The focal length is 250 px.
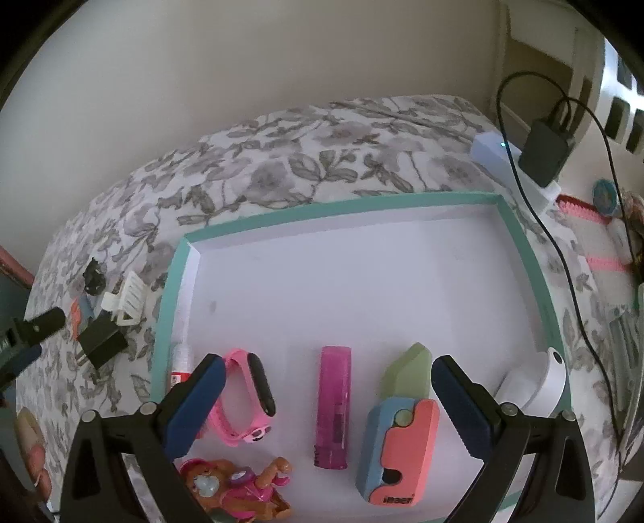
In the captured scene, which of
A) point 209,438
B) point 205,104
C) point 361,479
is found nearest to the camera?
point 361,479

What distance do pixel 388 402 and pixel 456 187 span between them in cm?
21.0

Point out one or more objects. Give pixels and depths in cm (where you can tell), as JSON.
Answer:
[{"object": "green blade", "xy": [408, 377], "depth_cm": 13.2}, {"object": "pink tube", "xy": [334, 406], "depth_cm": 13.8}, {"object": "teal-rimmed white tray", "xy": [342, 209], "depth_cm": 18.9}, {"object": "pink wristband", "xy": [249, 398]}, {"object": "black charger", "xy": [543, 149]}, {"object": "glue bottle", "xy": [177, 362], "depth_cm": 15.9}]

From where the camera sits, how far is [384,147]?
25.2 cm

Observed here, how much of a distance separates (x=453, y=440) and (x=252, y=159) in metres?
0.356

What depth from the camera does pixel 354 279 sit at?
18.4 centimetres

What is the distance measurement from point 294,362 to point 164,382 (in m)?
0.107

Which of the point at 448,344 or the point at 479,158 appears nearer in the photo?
the point at 448,344

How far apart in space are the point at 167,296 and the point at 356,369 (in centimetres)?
16.0

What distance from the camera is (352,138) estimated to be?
0.883ft

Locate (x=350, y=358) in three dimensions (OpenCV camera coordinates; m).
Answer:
(0.015, 0.048, 0.153)

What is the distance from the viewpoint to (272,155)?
279mm

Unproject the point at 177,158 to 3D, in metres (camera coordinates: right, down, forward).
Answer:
(-0.269, -0.225, 0.345)

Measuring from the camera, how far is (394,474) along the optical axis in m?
0.104

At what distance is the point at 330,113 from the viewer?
1.025 ft

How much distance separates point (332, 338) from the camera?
0.167 meters

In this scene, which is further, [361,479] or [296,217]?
[296,217]

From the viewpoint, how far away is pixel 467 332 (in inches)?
5.97
